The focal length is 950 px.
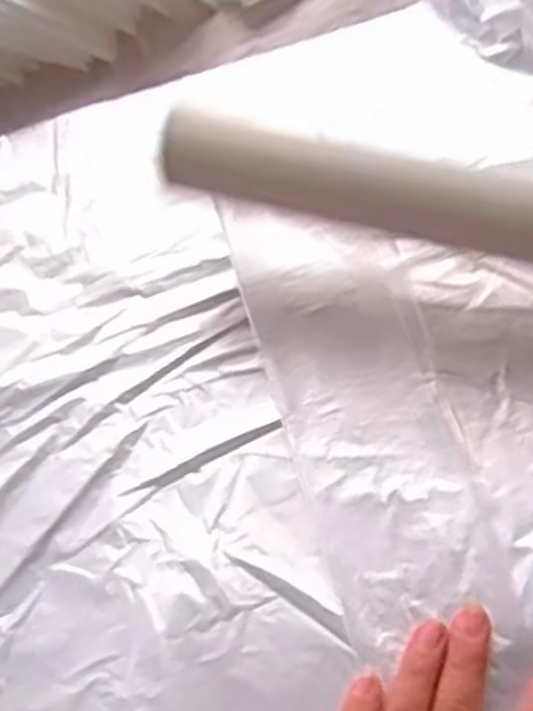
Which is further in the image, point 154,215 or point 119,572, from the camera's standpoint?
point 154,215

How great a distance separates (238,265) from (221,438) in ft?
0.267

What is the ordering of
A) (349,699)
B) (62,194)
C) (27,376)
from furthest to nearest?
1. (62,194)
2. (27,376)
3. (349,699)

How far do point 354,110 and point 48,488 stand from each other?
0.752ft

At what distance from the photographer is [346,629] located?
350 millimetres

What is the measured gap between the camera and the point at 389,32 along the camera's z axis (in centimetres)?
48.0

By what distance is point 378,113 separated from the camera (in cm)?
46.4

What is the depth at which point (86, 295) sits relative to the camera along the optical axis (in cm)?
42.9

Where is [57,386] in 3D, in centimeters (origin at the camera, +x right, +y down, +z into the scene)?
(-8.7, 1.4, 40.9)

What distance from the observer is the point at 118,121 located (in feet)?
1.548

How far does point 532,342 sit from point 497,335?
1.5cm

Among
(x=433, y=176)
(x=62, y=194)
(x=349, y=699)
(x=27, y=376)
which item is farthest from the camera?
(x=62, y=194)

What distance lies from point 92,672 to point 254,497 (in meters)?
0.089

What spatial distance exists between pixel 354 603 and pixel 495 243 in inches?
6.01

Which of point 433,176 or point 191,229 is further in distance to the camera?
point 191,229

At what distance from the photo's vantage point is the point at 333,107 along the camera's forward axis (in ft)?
1.537

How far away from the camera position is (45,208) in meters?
0.455

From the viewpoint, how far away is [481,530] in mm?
359

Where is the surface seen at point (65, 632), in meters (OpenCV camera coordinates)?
(-0.076, 0.106, 0.363)

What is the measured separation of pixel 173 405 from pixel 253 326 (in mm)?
48

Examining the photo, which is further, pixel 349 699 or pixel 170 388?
pixel 170 388

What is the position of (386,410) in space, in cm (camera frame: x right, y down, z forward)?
(4.9, 2.3, 38.8)

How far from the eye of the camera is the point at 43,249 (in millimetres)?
441
